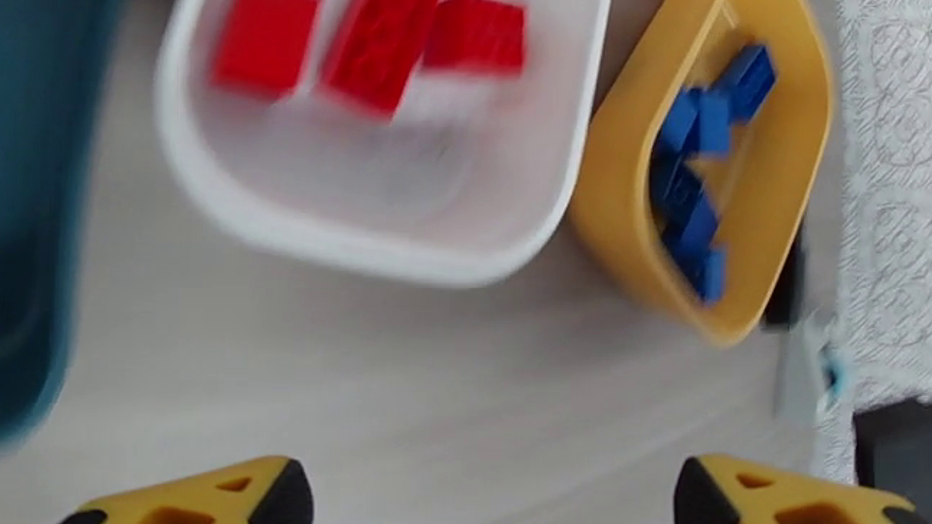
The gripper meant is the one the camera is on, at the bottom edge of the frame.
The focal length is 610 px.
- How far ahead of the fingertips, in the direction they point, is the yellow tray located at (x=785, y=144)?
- 32.5 cm
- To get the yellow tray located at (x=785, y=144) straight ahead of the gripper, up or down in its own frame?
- down
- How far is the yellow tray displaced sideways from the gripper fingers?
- right by 23.5 cm
